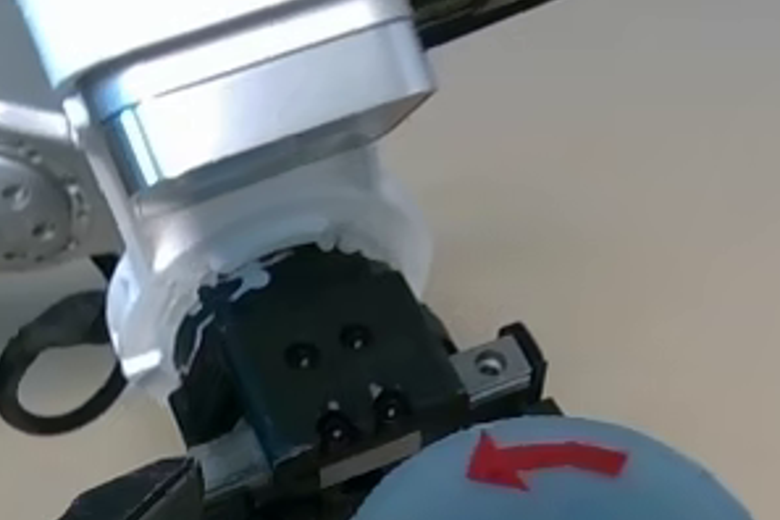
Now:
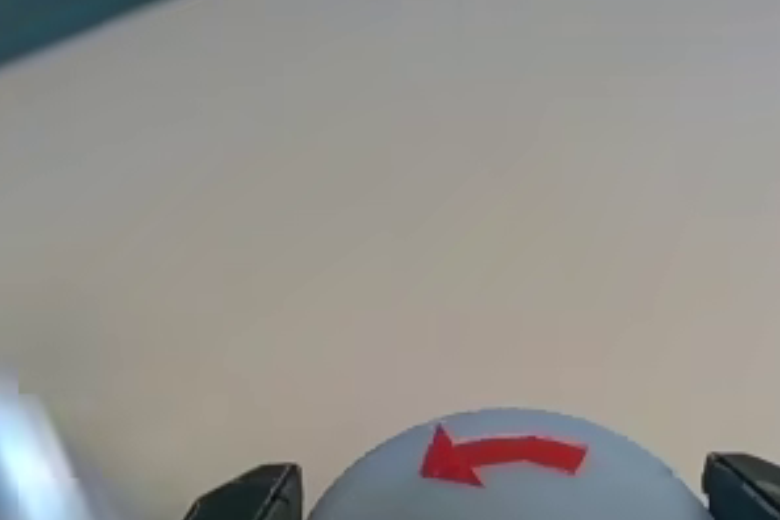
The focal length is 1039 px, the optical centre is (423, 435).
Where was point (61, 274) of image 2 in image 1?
[545, 132]
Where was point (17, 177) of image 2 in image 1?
[513, 28]
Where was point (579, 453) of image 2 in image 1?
moved
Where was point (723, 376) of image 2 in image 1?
out of view
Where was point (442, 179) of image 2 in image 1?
out of view
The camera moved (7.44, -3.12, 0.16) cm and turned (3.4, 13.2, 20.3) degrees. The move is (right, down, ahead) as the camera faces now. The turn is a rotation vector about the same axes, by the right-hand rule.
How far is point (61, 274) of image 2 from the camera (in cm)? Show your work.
In image 1: (545, 132)
Lens distortion: small
Without the rotation = (545, 132) rotated by (-3.4, -13.2, -20.3) degrees = (208, 213)
Parallax in x = 208 - 61 = 147 px
Pixels from centre = 208 - 423 = -215 px
Depth = (focal length × move right - pixels from centre × move ahead) / parallax = (1039 × 7.44 - (-215) × 0.16) / 147 = (7730.16 - (-34.4)) / 147 = 7764.56 / 147 = 52.8 cm
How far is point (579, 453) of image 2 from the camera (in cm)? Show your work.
In image 1: it moved, so can't triangulate
Estimated depth ≈ 12.2 cm
